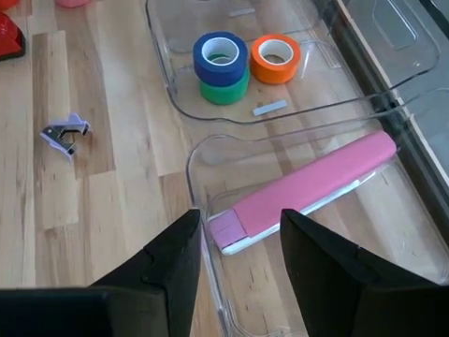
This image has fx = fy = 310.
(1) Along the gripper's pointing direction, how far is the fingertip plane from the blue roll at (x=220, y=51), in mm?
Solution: About 287 millimetres.
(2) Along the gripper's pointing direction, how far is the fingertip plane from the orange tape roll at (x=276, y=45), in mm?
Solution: About 322 millimetres.
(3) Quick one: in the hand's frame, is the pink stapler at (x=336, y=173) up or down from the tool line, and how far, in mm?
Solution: 38 millimetres down.
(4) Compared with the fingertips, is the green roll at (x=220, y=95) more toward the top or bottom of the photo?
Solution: Top.
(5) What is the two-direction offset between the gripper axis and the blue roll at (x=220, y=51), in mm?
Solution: 6 millimetres left; 59 millimetres up.
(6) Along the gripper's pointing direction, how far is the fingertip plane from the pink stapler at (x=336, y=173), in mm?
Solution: About 144 millimetres.
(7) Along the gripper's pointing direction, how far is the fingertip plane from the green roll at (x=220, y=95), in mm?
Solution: About 271 millimetres.
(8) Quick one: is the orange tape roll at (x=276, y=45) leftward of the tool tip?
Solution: Nope.
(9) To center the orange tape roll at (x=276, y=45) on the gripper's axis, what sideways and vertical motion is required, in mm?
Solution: 66 millimetres right; 67 millimetres up.
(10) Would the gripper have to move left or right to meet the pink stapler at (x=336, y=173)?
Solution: Right.
